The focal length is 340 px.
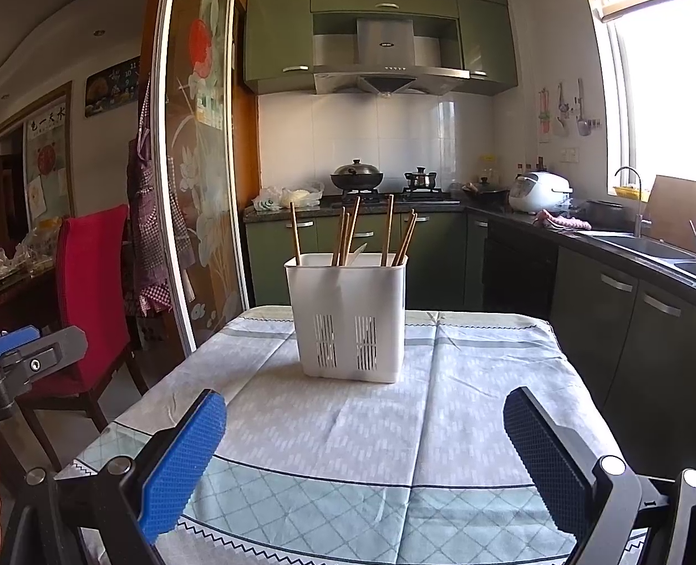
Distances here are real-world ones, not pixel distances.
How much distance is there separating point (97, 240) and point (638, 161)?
7.497 ft

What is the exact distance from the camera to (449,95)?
2167mm

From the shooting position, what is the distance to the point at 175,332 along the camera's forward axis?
145.9cm

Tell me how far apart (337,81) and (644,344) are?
2052mm

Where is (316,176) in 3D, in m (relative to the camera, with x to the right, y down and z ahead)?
(-0.218, -0.734, 2.293)

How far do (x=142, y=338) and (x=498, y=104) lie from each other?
3027 millimetres

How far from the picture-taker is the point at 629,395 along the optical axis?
66.5 cm

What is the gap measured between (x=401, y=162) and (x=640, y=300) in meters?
1.912

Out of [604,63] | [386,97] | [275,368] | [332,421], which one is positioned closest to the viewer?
[332,421]

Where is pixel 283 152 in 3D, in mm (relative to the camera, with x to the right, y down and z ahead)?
(-455, -913, 2240)

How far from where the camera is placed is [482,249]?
1.696 metres

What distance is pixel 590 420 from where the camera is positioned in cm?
30.1

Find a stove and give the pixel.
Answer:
[381, 198]

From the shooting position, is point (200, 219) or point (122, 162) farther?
point (122, 162)

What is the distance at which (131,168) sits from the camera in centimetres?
112.7

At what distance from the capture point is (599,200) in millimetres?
1348

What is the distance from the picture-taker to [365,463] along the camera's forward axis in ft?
0.975
